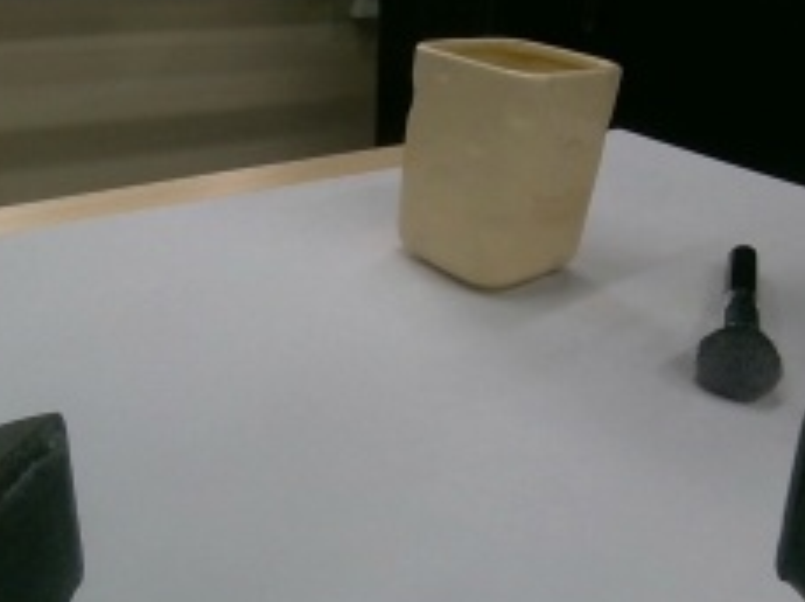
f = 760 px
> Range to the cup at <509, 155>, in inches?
13.7 in.
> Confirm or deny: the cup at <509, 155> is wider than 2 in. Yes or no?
Yes.
